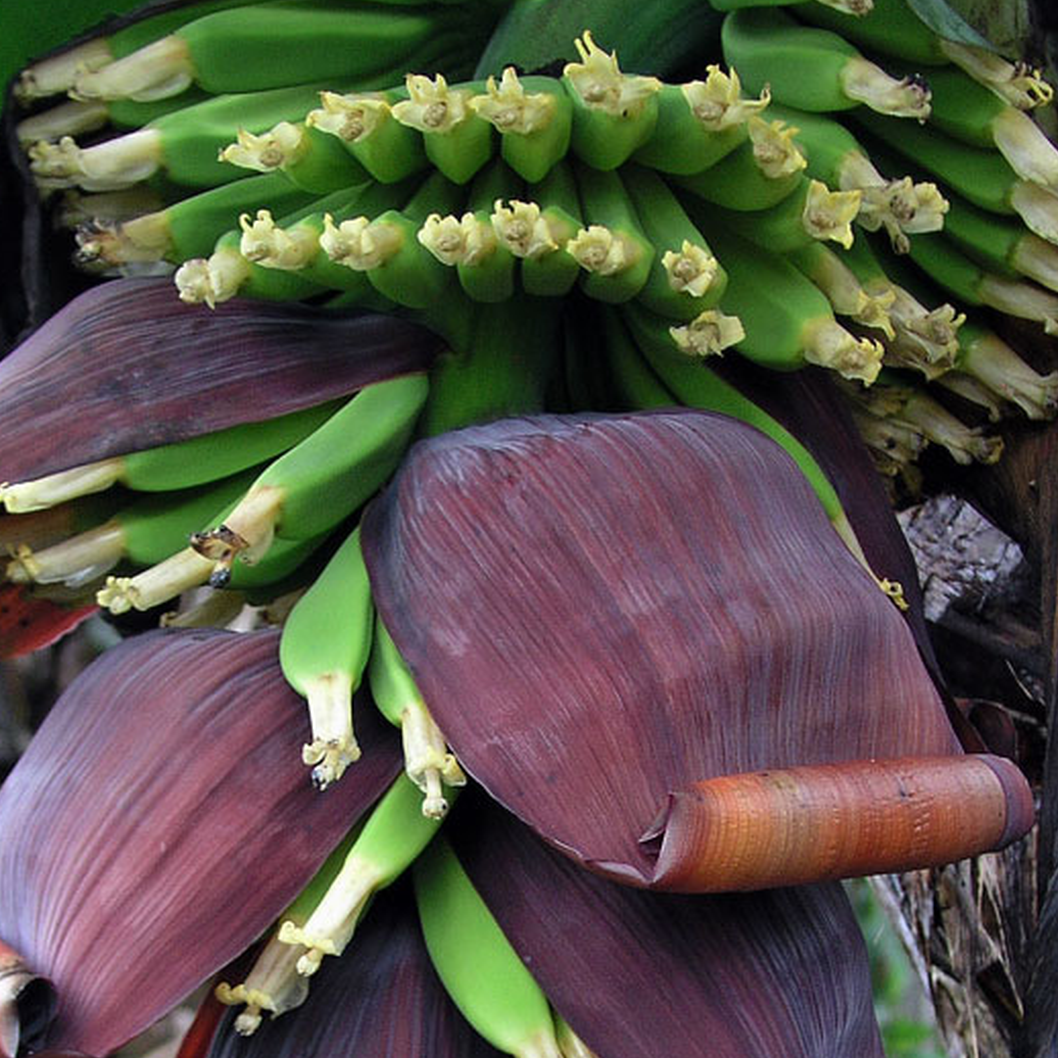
> Estimate how far from the lens the curled orange bract tip near (838, 822) is.
Options: 6 in | 3 in | 12 in | 25 in
25 in
> Along the viewing direction, how far away is the banana bunch near (523, 270)?
Options: 30 in | 59 in | 115 in | 15 in
30 in
> In this picture, how far from the camera is the green banana near (278, 47)?
Options: 7 in | 67 in | 15 in | 31 in
31 in
> What's the distance to pixel (62, 227) from the camera position?
Options: 152 in | 32 in | 330 in | 70 in
32 in
> Is it pixel (148, 195) or pixel (632, 722) that's closer to the camera?
Options: pixel (632, 722) | pixel (148, 195)
pixel (632, 722)
> distance the curled orange bract tip near (838, 822) and the banana bunch near (523, 270)
Options: 9 in | 4 in | 18 in | 2 in
9 in
> Please report the distance between the lens and pixel (146, 777).
Options: 27 in | 58 in | 13 in
27 in
> how far is the green banana near (278, 47) from pixel (632, 722) in real life
Options: 57 in | 11 in | 20 in | 33 in
11 in
